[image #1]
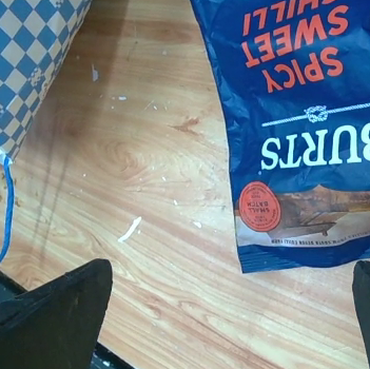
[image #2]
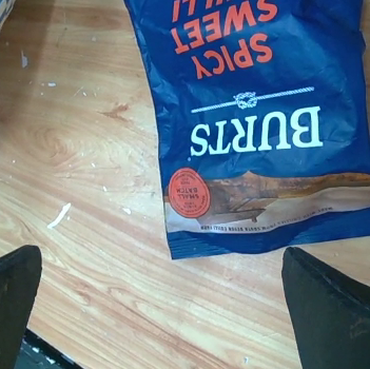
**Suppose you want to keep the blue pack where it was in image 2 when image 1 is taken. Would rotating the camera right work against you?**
No.

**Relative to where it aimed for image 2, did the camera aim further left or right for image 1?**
Left.

